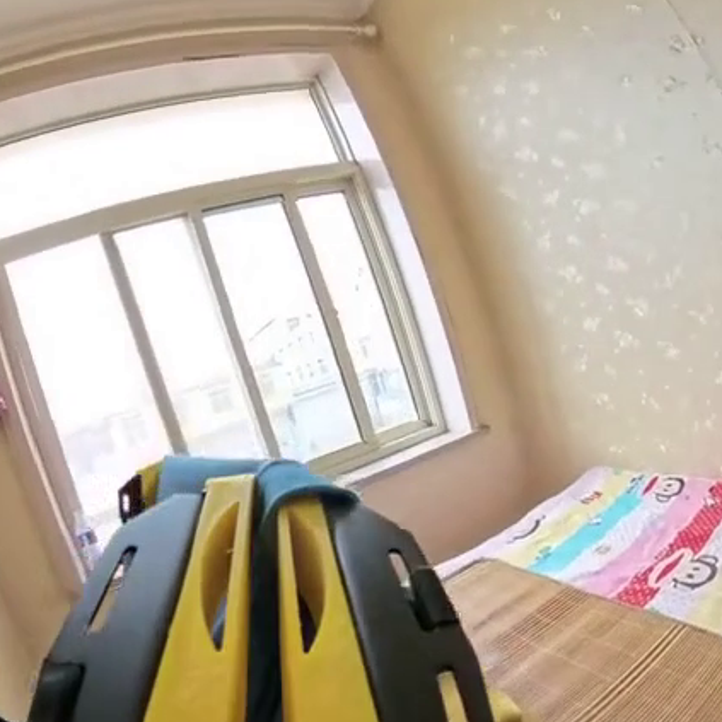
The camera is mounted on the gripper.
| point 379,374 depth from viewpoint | 2.30 m |
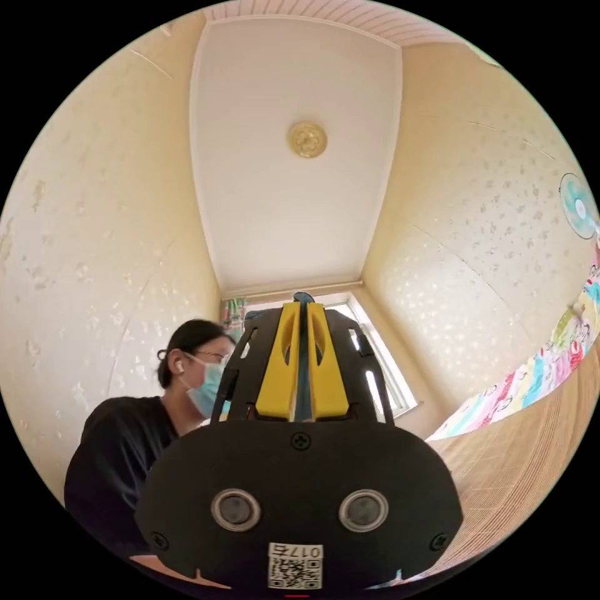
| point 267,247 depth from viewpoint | 2.22 m |
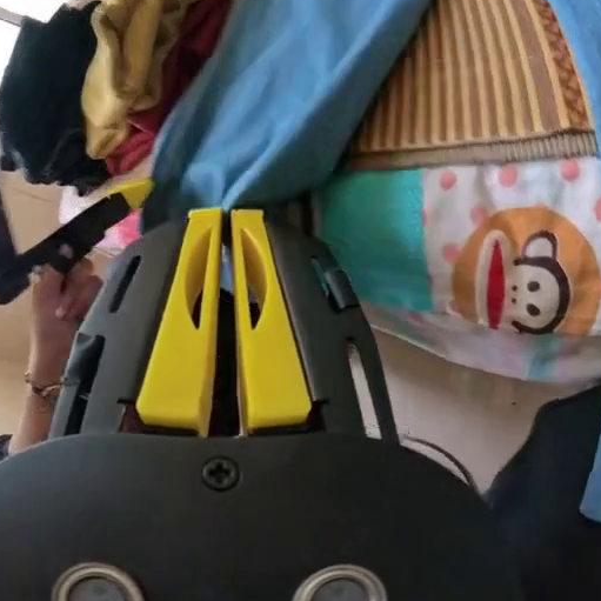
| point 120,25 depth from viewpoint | 0.23 m |
